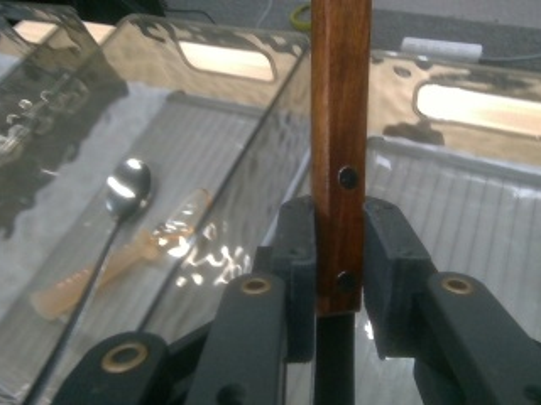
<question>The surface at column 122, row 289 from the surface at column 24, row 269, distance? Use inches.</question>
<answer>3 in</answer>
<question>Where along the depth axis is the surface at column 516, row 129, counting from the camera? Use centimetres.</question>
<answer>21 cm</answer>
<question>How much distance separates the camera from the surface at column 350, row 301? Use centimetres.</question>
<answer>9 cm</answer>
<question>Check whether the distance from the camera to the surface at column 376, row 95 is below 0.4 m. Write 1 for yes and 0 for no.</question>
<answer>1</answer>
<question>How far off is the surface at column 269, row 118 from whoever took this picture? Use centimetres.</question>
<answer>21 cm</answer>
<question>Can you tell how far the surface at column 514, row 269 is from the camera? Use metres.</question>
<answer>0.20 m</answer>
